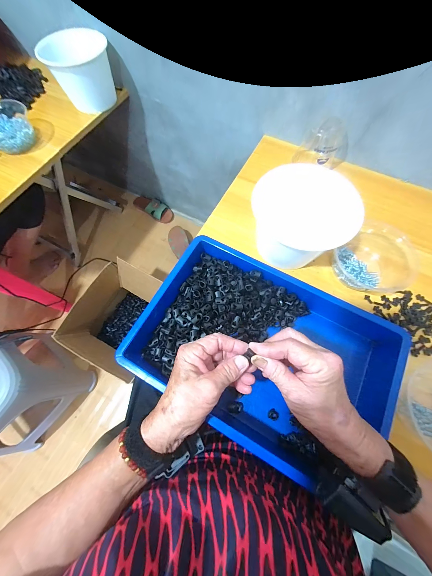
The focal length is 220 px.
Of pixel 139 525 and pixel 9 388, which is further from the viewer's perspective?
pixel 9 388

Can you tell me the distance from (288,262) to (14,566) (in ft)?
1.555

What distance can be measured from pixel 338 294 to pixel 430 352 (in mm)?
168

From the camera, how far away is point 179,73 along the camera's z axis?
0.557 metres

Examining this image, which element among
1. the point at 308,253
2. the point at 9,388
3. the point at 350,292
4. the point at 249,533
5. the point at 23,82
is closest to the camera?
the point at 249,533

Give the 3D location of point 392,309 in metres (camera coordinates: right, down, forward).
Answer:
(0.321, 0.040, 0.392)

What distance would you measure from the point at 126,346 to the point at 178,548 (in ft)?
0.705

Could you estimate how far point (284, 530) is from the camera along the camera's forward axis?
0.201m

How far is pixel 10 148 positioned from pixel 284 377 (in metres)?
0.799

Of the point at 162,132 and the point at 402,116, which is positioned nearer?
the point at 402,116

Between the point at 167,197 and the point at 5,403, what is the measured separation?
3.003 feet

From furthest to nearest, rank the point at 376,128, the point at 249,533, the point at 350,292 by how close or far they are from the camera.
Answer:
the point at 376,128, the point at 350,292, the point at 249,533

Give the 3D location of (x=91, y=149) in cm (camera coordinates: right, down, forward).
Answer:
(-56.8, -63.0, 98.1)

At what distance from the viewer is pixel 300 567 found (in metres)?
0.181

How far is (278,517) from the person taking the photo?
8.27 inches

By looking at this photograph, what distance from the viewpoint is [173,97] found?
2.006ft

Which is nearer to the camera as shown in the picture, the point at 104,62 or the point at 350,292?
the point at 350,292

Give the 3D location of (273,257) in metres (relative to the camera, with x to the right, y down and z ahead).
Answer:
(0.111, -0.059, 0.414)

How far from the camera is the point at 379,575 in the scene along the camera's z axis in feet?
1.390

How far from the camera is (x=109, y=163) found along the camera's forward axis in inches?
40.89

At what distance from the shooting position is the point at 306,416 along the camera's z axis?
0.224 meters

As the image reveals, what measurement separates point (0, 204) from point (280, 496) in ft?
2.508

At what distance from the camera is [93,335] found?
0.813 metres
